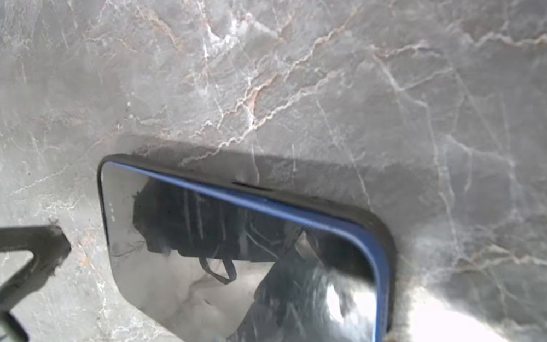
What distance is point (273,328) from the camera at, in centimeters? Somewhere near 13.3cm.
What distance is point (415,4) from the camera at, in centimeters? Somewhere near 9.4cm.
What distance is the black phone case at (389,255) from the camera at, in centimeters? Somewhere near 10.9cm.
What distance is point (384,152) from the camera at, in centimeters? Somewhere near 10.8cm.
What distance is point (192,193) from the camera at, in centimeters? Somewhere near 14.4cm.
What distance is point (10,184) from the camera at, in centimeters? Somewhere near 30.1cm.
